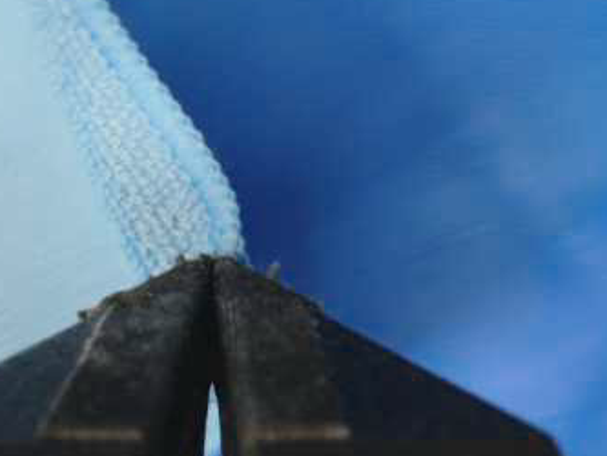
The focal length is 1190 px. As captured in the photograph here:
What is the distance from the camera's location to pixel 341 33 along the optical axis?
235 mm

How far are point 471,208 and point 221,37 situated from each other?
5.9 cm

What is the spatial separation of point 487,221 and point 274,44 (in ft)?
0.177

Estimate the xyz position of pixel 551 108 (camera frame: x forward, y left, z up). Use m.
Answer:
(0.232, -0.048, 0.023)

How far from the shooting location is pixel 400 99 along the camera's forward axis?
0.232 meters

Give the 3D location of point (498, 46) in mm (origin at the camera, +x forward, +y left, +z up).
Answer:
(234, -38, 35)

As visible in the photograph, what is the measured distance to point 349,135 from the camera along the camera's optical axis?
9.11 inches

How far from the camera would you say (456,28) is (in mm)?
235

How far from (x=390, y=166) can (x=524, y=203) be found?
0.026m

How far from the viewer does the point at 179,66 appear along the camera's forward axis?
235 mm

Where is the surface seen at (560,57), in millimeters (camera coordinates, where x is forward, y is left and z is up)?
(233, -50, 33)

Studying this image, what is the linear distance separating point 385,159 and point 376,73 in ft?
0.056

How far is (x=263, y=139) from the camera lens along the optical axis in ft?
0.760

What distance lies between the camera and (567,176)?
22.9 cm

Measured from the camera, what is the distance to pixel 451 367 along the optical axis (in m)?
0.224

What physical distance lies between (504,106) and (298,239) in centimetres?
4.7

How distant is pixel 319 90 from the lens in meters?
0.233

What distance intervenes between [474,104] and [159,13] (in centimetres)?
6.5
